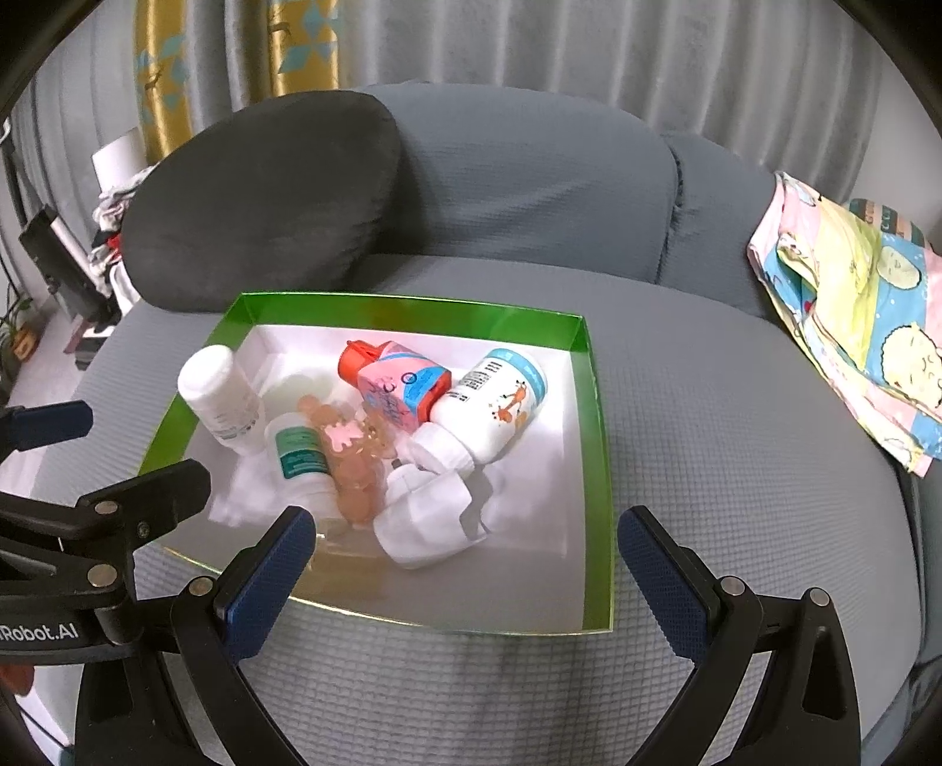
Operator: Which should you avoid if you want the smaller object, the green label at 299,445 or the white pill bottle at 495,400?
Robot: The white pill bottle
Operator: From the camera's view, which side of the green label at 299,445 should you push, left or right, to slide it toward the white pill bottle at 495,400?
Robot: Left
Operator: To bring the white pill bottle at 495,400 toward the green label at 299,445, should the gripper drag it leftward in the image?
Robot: Yes
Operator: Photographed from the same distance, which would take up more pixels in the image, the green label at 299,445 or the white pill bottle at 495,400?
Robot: The white pill bottle
